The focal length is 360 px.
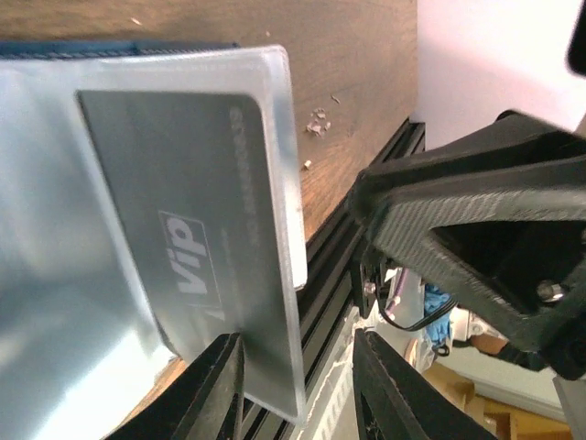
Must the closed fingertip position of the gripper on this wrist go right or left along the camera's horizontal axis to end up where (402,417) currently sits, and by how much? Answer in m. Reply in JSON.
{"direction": "right", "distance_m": 0.017}

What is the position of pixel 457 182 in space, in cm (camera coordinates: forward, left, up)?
(9.7, -4.4, 1.1)

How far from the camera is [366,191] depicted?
0.106 m

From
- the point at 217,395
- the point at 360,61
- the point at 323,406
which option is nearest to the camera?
the point at 217,395

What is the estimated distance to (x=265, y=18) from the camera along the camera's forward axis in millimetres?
170

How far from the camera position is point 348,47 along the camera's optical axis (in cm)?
27.2

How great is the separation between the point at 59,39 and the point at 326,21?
0.604ft

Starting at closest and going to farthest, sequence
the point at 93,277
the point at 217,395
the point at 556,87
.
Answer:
1. the point at 217,395
2. the point at 93,277
3. the point at 556,87

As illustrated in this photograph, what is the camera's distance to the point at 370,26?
316mm

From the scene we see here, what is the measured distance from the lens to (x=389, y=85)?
1.289 feet

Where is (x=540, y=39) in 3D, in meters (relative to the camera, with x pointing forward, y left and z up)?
(0.495, -0.341, 0.256)

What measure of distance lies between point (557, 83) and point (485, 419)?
3.500 metres

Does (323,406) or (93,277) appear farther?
(323,406)

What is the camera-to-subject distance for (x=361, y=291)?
1.039ft

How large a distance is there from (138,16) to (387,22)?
1.065 feet

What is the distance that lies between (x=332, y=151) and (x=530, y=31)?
1.439ft

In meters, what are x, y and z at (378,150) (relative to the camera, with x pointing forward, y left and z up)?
(0.372, -0.085, 0.075)

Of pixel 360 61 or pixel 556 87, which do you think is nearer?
pixel 360 61

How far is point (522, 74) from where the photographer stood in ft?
1.711

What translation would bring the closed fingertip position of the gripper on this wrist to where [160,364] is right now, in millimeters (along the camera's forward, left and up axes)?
(24, 46, -12)

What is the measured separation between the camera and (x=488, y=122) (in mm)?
572

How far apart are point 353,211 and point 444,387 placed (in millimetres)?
3631

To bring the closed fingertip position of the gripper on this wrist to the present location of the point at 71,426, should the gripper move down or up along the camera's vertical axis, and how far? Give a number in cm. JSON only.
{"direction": "down", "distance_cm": 1.7}

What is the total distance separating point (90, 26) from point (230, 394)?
0.102m

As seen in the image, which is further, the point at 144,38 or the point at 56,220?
the point at 144,38

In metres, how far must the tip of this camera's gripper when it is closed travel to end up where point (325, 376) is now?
0.189

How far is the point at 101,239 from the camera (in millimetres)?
95
